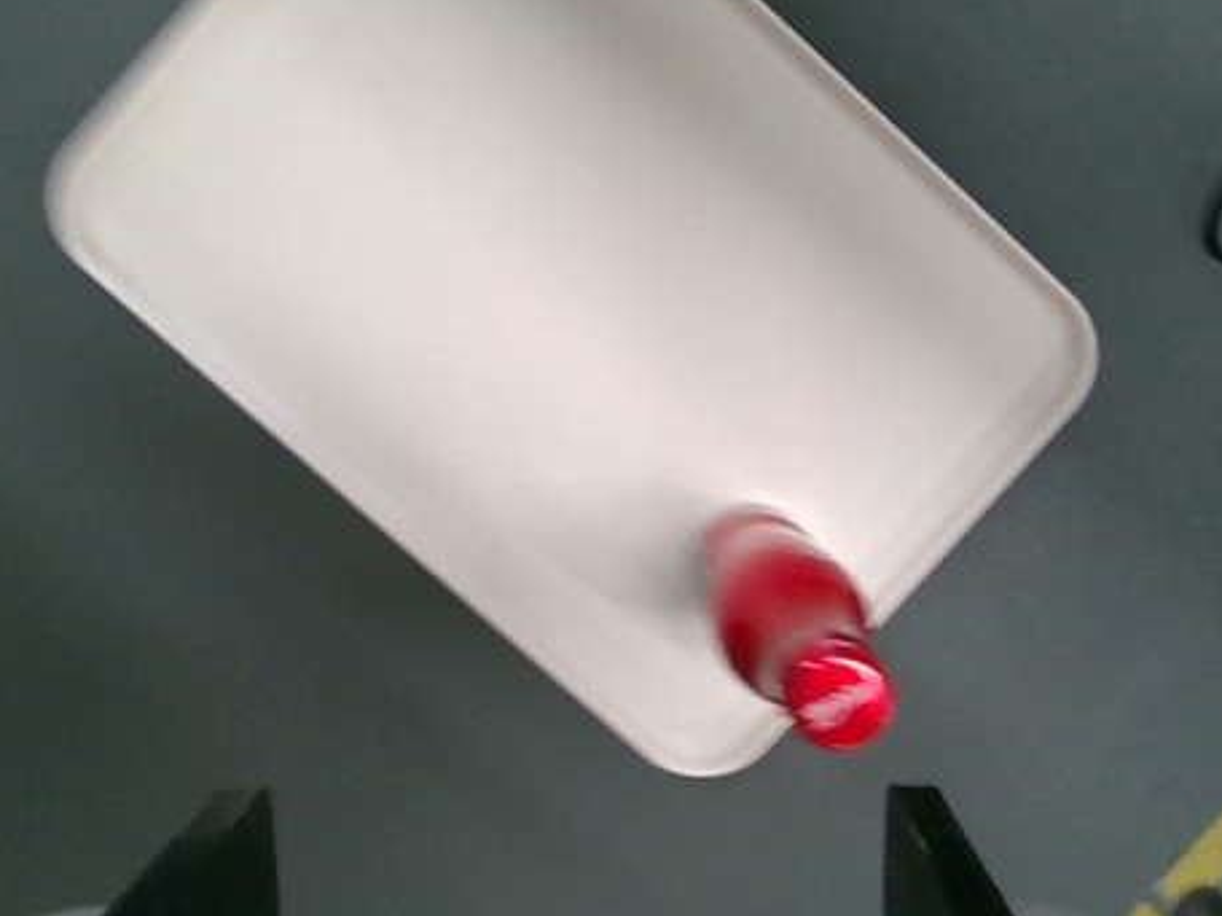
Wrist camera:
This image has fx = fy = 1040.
Locate the tray with one point. Answer: 514,288
Where in the image do you see a red cap, and how far from the camera (in millimeters)? Answer: 836,699, 300 millimeters
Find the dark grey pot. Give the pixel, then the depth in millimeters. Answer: I can't see the dark grey pot here.
